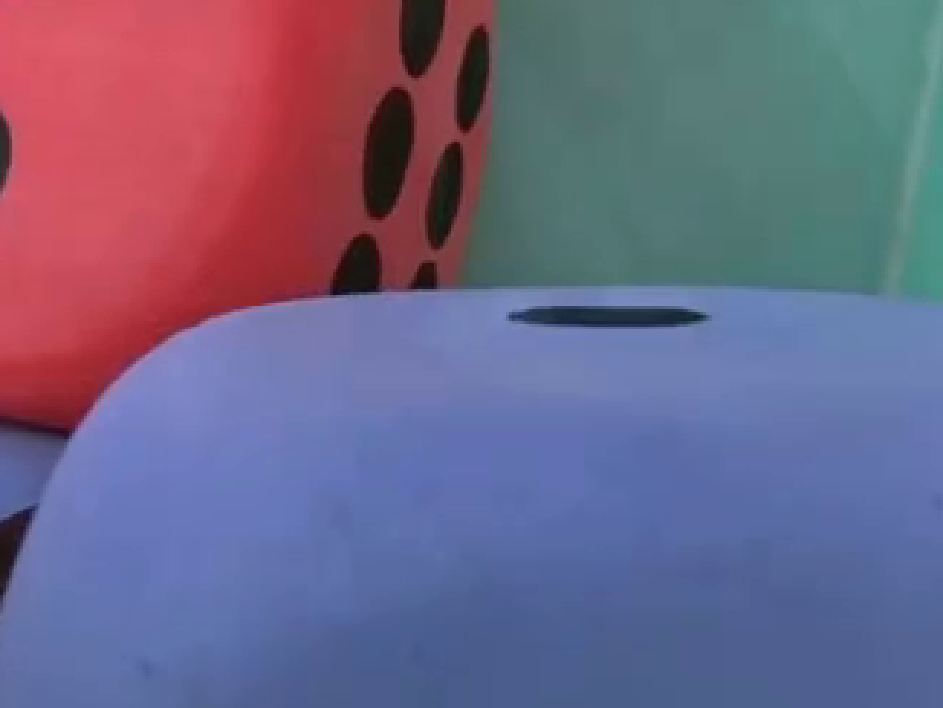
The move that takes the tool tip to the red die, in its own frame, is 0.05 m to the left, 0.04 m up and 0.01 m back.
